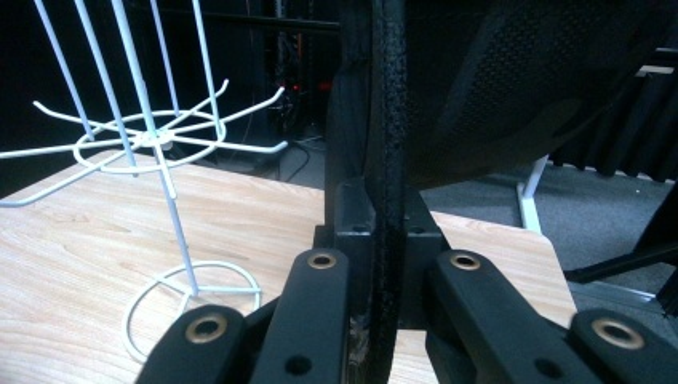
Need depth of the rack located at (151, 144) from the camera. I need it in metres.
0.25 m.

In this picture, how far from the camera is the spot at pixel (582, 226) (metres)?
1.58 m.

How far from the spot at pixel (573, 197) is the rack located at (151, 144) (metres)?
2.05 m.

